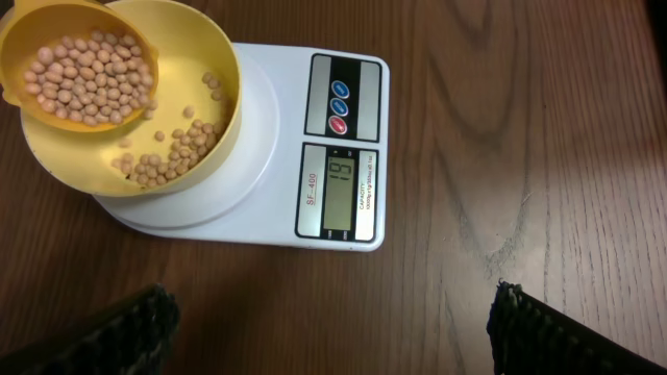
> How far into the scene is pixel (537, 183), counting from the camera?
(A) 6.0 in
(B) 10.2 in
B
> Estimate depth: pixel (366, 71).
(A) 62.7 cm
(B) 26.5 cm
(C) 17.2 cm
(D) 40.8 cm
B
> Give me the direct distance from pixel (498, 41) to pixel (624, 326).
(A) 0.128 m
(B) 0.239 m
B
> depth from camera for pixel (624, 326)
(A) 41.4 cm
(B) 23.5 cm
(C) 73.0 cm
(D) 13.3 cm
B
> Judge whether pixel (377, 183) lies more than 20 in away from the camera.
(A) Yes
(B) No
B
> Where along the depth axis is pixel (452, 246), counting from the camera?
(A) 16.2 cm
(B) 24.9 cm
B
